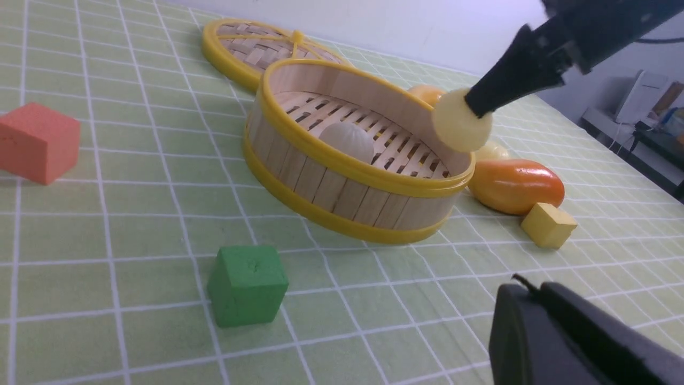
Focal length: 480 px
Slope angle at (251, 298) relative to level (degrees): 88°
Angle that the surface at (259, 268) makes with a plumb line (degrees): 88°
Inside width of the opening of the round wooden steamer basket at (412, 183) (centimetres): 21.0 centimeters
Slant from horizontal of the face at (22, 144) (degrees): 90°
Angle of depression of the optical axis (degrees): 31°
